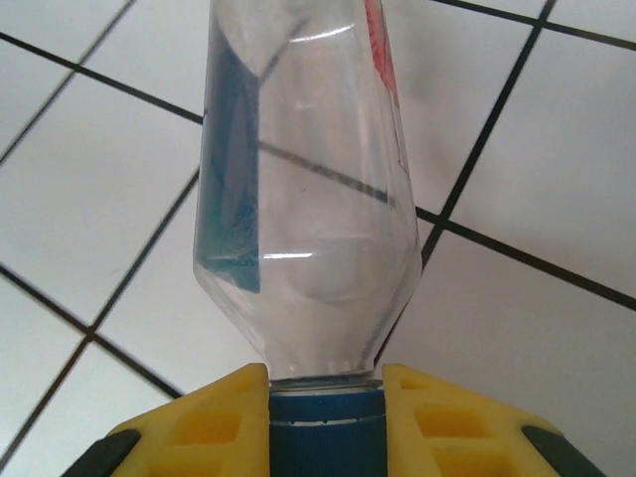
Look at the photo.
| distance from camera to the spot at 448,156 (centimetres) | 15.1 |
| nearer item, the spot at 238,432 vs the spot at 549,49 | spot at 238,432 |
| the spot at 238,432–the spot at 448,156 distance (centimetres) | 12.6 |
